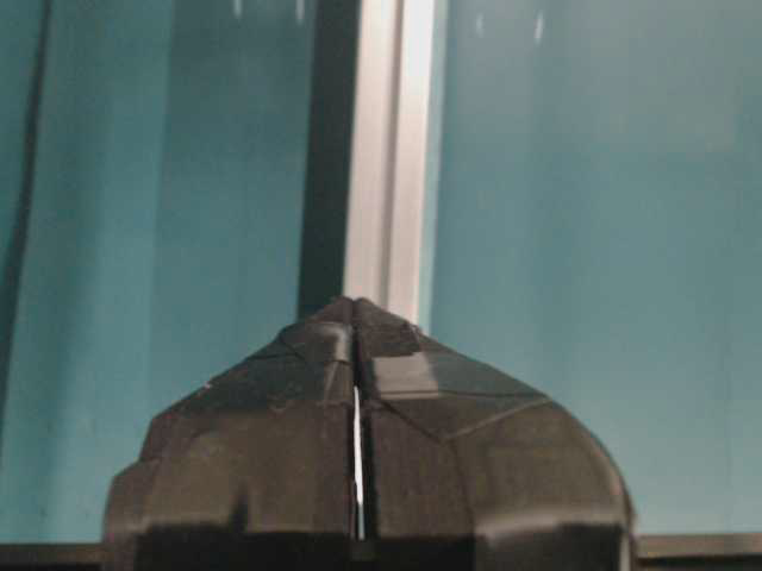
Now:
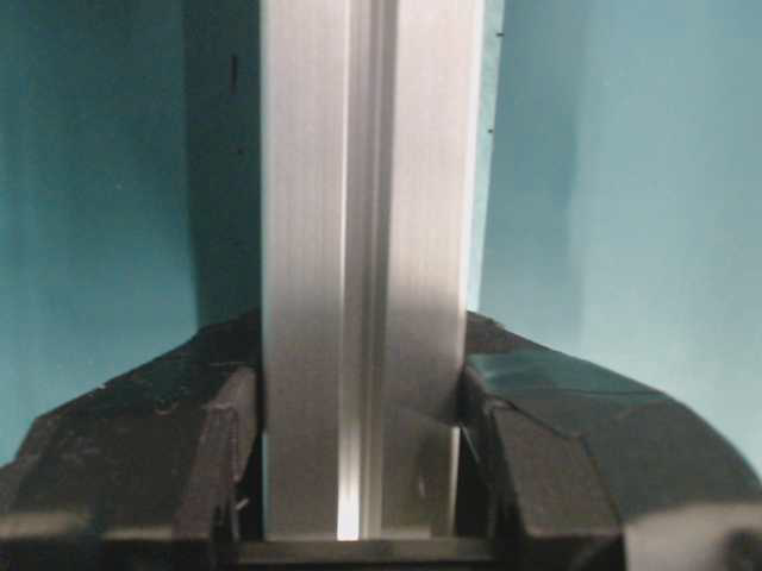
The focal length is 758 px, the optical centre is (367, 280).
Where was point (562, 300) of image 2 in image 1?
[475, 310]
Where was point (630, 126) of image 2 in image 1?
[501, 232]
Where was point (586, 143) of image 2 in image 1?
[482, 239]
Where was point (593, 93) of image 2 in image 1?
[484, 217]
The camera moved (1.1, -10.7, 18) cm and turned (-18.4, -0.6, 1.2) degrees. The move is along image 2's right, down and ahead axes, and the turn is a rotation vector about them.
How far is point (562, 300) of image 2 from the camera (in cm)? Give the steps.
Match in image 1: (475, 310)
Lens distortion: small
With the camera's turn undone = (475, 310) rotated by (18.4, 0.6, -1.2) degrees = (486, 58)
Shift in y = 58 - 300 = -242 px
Pixels from centre = 58 - 280 = -222 px
Depth = (focal length * move down - pixels from centre * move ahead) / shift = (758 * (-10.7) - (-222) * 18) / (-242) = (-8110.6 - (-3996)) / (-242) = -4114.6 / (-242) = 17.0 cm
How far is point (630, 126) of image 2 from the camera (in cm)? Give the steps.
Match in image 1: (501, 232)
Lens distortion: small
With the camera's turn undone = (501, 232) rotated by (18.4, 0.6, -1.2) degrees = (516, -30)
Shift in y = -30 - 126 = -156 px
Pixels from centre = -30 - 280 = -310 px
Depth = (focal length * move down - pixels from centre * move ahead) / shift = (758 * (-10.7) - (-310) * 18) / (-156) = (-8110.6 - (-5580)) / (-156) = -2530.6 / (-156) = 16.2 cm
